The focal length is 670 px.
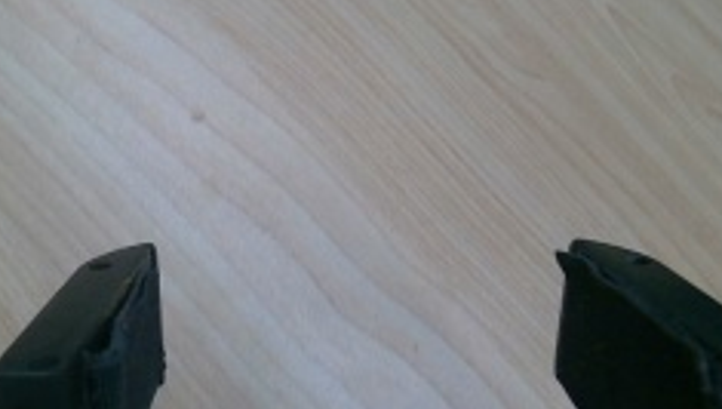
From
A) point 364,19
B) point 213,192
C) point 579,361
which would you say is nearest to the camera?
point 579,361

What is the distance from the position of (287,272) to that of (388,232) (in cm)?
3.6

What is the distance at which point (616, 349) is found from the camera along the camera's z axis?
0.085 m

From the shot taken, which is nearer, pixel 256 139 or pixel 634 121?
pixel 256 139

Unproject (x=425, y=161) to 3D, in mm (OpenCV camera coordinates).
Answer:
(20, -14, 221)

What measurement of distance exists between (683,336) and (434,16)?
0.644ft

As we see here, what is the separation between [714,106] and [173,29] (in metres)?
0.221

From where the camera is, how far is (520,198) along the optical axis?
9.00 inches

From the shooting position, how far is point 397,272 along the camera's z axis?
0.198 metres

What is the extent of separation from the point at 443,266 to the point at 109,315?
142 mm

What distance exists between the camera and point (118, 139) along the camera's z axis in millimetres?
183

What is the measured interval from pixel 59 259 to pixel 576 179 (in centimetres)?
17.2

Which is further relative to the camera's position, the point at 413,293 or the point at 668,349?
the point at 413,293

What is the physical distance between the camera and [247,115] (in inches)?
7.95

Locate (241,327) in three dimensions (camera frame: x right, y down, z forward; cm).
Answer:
(-3.2, 3.2, 17.3)

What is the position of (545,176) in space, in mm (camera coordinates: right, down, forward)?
(63, -9, 237)

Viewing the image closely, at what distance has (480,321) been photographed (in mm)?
202

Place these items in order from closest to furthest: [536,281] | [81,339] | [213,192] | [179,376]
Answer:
1. [81,339]
2. [179,376]
3. [213,192]
4. [536,281]

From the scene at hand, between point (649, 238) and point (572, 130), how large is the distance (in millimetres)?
47

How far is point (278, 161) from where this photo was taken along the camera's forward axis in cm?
20.0

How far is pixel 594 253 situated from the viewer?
0.313ft

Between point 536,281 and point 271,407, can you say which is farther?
point 536,281

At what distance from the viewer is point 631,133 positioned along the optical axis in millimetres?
264
